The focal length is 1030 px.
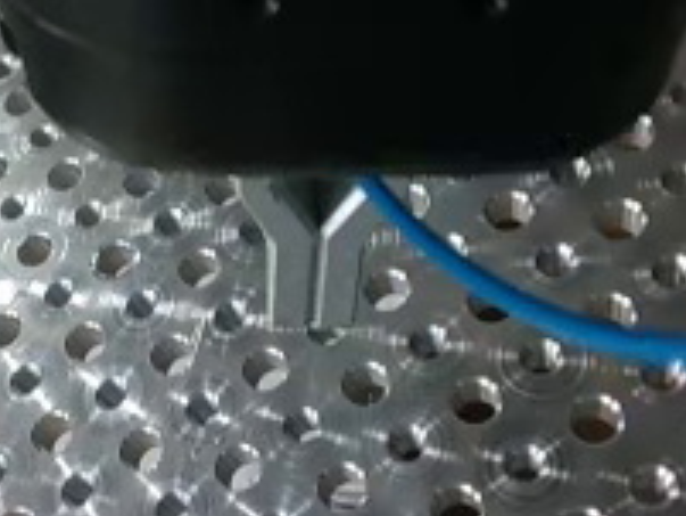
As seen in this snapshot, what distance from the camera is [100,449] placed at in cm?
19.8

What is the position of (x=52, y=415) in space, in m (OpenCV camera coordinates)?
(-0.058, 0.032, 0.204)

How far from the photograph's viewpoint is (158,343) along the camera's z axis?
20.7 centimetres

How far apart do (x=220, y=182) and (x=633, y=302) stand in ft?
0.29

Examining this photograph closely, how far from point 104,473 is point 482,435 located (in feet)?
0.23

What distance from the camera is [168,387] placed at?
201mm

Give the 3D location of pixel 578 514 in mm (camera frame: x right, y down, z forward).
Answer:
(38, 42, 178)

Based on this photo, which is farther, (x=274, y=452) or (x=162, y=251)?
(x=162, y=251)

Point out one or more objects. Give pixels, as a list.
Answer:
- blue cable (595, 333)

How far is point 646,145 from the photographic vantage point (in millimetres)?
207

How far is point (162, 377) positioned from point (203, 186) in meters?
0.04

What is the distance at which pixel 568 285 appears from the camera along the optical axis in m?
0.20

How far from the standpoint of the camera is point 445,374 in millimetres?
193

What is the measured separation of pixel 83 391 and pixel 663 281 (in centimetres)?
11.2

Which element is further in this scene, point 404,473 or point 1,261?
point 1,261

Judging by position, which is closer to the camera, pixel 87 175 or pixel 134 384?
pixel 134 384

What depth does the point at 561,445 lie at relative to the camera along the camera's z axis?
0.18 meters

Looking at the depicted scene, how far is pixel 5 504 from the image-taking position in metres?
0.20
